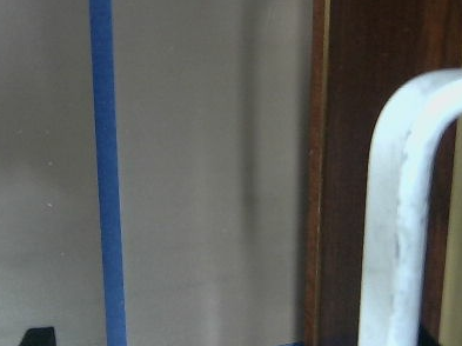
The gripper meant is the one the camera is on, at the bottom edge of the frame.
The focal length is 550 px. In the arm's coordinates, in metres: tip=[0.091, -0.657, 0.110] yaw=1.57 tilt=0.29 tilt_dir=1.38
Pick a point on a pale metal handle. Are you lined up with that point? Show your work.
Pale metal handle: at (396, 233)
Spot straight below the gripper: (139, 223)
Gap right in the image ≈ 0.034 m
Gap up in the image ≈ 0.039 m
Image right, in the arm's axes = (cos(yaw), sin(yaw)) = (cos(1.57), sin(1.57)) = (0.001, 1.000)
Image up, in the arm's axes = (-sin(yaw), cos(yaw)) = (-1.000, 0.001)
Move = gap right × image right + gap up × image up = 0.034 × (0.001, 1.000) + 0.039 × (-1.000, 0.001) = (-0.039, 0.034) m
Target = tip + move = (0.091, -0.657) + (-0.039, 0.034) = (0.052, -0.623) m
Length of the move = √((-0.039)² + 0.034²) = 0.052 m
Lined up (within 0.02 m)? 0.052 ≥ 0.02, so no
